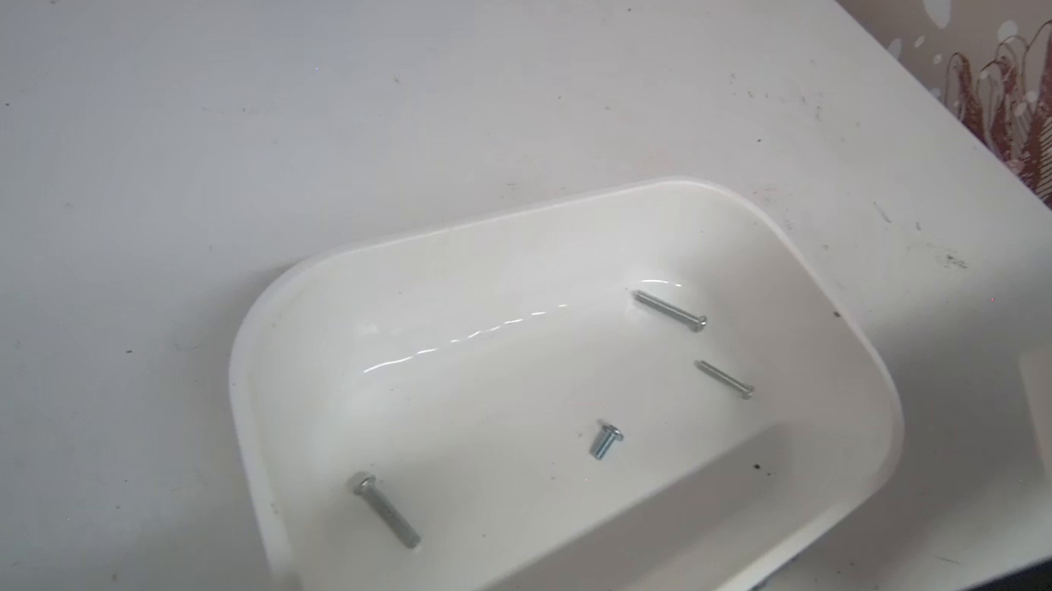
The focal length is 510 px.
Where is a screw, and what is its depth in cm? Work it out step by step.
Position in the image: (648, 300)
Opposite edges: (634, 297), (704, 326)
Size in pixels = sqrt((704 - 634)^2 + (326 - 297)^2) = 76 px
True size ≈ 4.4 cm
Distance = focal length * true size / size in pixels = 510 * 4.4 / 76 = 29.5 cm
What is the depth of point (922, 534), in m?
0.276
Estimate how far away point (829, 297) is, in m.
0.247
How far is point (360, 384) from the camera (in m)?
0.233
